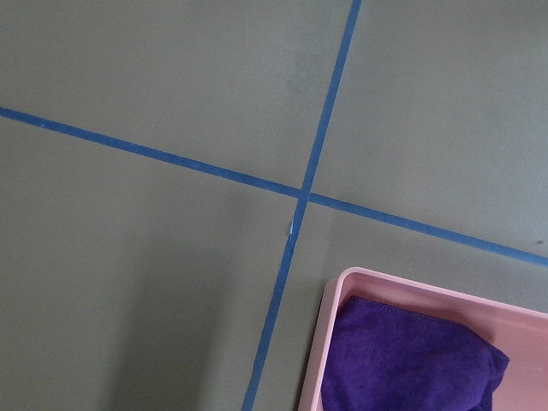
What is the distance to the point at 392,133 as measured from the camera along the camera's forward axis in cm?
43.7

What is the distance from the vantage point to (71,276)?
1.293 feet

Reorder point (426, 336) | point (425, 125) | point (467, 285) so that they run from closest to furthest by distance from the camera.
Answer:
point (426, 336) < point (467, 285) < point (425, 125)

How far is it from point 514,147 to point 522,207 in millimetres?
68

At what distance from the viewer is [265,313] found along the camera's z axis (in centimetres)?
39.8

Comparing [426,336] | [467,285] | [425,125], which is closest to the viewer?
[426,336]

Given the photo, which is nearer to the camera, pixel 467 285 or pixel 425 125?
pixel 467 285

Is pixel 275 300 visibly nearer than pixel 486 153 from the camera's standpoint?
Yes

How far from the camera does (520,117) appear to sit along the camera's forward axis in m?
0.45

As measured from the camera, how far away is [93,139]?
1.376 feet

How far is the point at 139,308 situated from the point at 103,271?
0.173 feet

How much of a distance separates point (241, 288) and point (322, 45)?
0.28m

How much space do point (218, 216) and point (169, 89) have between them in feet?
0.49

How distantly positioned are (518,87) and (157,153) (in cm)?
41.5

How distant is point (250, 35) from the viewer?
448 mm

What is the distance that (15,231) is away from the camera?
39.9cm

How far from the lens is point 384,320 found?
1.276 feet

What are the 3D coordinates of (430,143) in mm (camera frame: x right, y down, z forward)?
(171, -67, 437)

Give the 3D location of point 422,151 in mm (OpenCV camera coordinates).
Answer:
(162, -58, 436)

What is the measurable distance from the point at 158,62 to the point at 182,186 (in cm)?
14.3

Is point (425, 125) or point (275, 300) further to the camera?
point (425, 125)

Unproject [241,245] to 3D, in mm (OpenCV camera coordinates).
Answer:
(-34, 42, 408)

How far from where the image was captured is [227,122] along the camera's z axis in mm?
429
